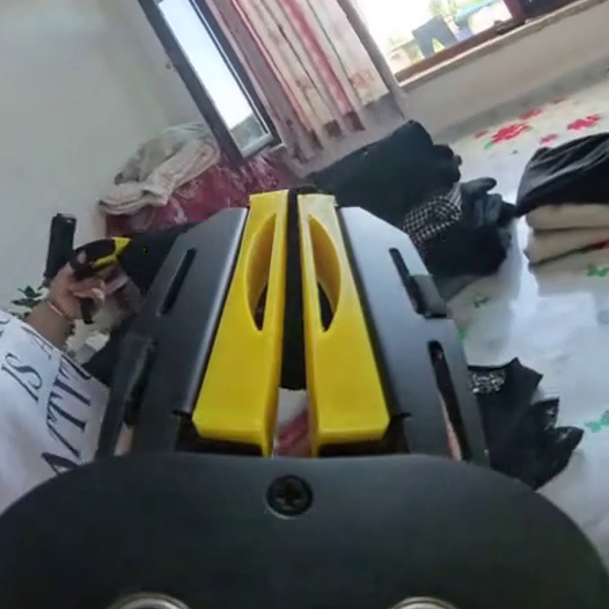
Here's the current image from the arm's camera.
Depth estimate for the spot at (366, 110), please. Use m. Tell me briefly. Along the camera's viewing axis, the spot at (366, 110) is 2.052 metres out.
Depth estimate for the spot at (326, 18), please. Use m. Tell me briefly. Along the camera's viewing axis, the spot at (326, 18) is 1.796 metres out.
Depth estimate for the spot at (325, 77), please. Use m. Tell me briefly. Along the camera's viewing axis, the spot at (325, 77) is 2.023 metres out.
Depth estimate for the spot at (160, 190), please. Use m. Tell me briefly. Along the camera's viewing axis, the spot at (160, 190) is 1.798 metres out.
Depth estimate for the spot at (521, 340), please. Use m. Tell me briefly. Along the camera's viewing axis, the spot at (521, 340) is 0.708 metres out.
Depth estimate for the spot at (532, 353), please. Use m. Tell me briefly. Along the camera's viewing axis, the spot at (532, 353) is 0.663 metres out.
